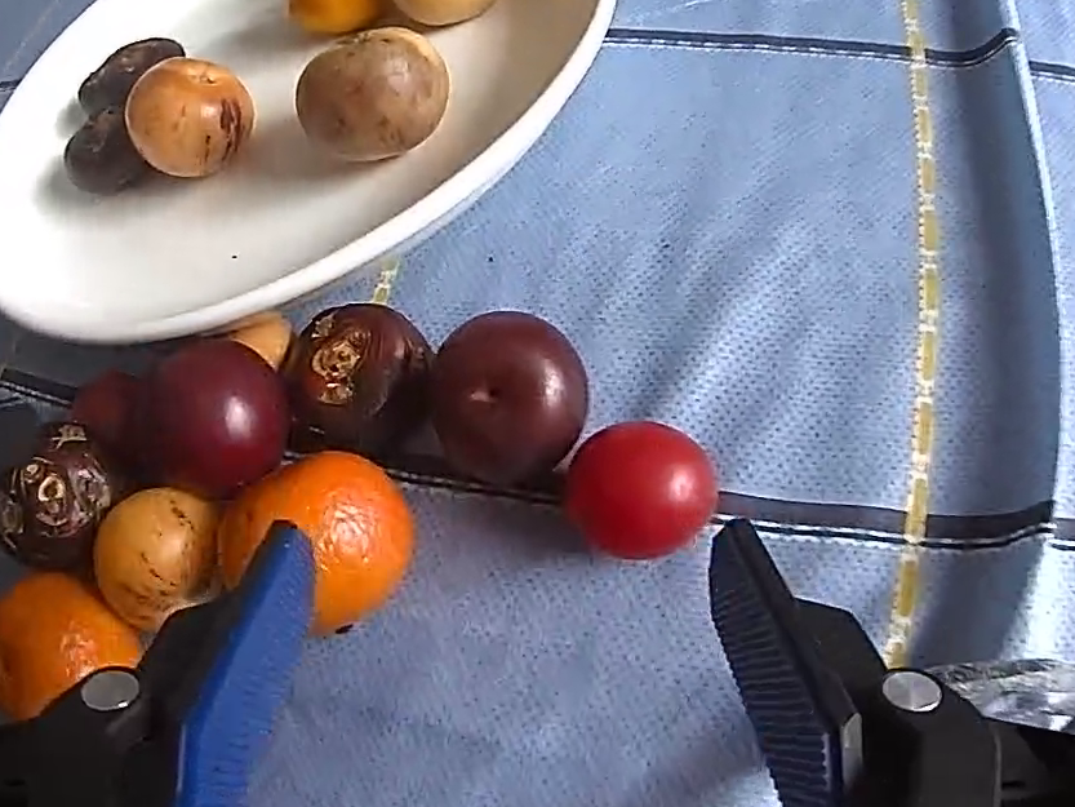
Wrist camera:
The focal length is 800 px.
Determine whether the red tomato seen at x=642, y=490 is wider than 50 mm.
no
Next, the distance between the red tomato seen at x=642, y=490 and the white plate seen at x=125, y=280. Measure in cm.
17.7 cm
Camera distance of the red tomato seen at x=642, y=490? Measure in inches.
6.5 in
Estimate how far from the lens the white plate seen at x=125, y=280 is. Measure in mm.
237 mm
